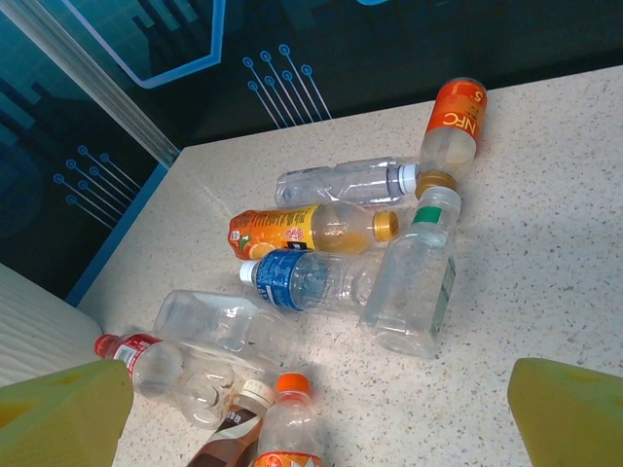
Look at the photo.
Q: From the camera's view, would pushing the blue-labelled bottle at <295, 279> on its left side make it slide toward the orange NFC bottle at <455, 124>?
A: yes
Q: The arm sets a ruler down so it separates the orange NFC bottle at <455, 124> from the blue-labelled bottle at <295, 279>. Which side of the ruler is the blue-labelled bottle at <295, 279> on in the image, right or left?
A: left
